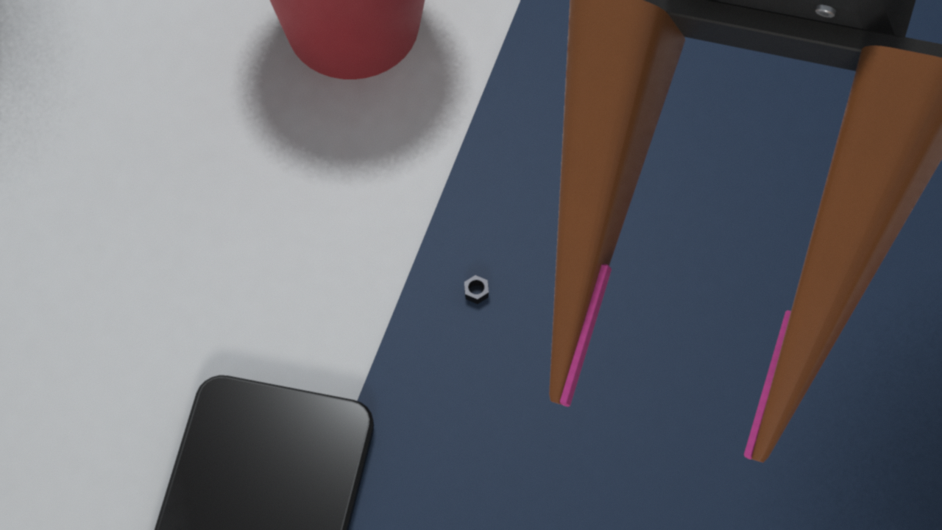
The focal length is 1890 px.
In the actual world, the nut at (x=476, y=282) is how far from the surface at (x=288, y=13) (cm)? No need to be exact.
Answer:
About 14 cm, straight-line.
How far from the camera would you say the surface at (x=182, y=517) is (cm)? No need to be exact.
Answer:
Depth: 73 cm.
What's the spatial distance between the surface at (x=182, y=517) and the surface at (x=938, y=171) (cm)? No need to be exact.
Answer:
My estimate is 35 cm.
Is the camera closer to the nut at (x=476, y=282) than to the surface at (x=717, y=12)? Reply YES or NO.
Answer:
NO
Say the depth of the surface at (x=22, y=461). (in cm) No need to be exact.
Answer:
It's 75 cm away.
